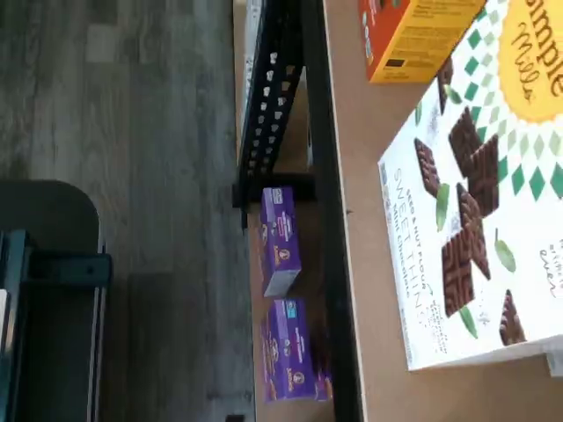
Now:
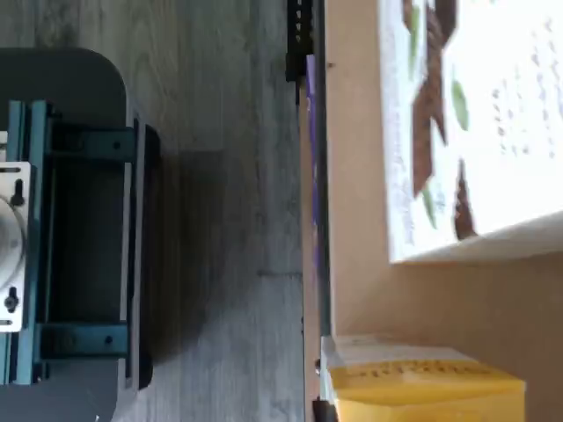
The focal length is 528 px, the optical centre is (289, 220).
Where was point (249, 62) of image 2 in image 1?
[198, 191]
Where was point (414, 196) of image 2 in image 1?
[447, 314]
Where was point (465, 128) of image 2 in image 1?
[512, 270]
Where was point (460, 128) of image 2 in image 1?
[506, 270]
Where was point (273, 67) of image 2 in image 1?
[220, 195]
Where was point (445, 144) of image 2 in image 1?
[488, 279]
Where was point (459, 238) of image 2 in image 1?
[508, 344]
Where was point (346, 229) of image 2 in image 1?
[372, 342]
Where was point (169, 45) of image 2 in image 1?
[121, 174]
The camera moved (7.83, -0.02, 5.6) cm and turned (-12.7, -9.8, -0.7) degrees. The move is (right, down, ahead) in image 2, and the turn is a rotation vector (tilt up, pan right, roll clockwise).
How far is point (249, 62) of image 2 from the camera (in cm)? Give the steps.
Match in image 1: (198, 191)
Lens distortion: small
With the camera's turn undone = (198, 191) rotated by (12.7, 9.8, 0.7) degrees = (289, 71)
Parallax in x = 289 − 249 = 40 px
Pixels from centre = 289 − 289 = 0 px
Depth = (focal length × move right − pixels from centre × move ahead) ÷ parallax = (528 × 7.83 − 0 × 5.6) ÷ 40 = (4134.24 − 0) ÷ 40 = 4134.24 ÷ 40 = 103.4 cm
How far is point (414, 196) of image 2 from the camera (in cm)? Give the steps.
Match in image 1: (447, 314)
Lens distortion: small
With the camera's turn undone = (447, 314) rotated by (12.7, 9.8, 0.7) degrees = (548, 201)
Parallax in x = 548 − 414 = 134 px
Pixels from centre = 548 − 289 = 259 px
Depth = (focal length × move right − pixels from centre × move ahead) ÷ parallax = (528 × 7.83 − 259 × 5.6) ÷ 134 = (4134.24 − 1450.4) ÷ 134 = 2683.84 ÷ 134 = 20.0 cm
